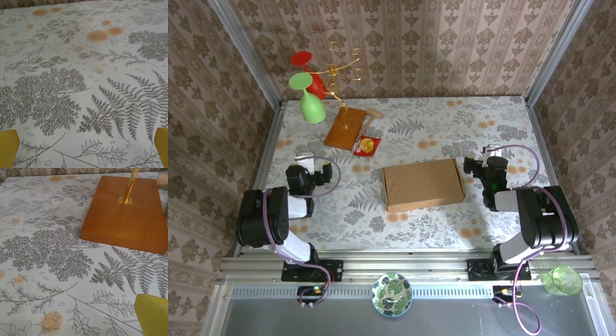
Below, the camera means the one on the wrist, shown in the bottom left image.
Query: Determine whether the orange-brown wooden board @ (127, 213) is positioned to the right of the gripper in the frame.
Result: yes
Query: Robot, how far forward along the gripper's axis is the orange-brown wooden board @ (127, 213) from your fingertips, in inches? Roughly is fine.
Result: About 6 in along the axis.
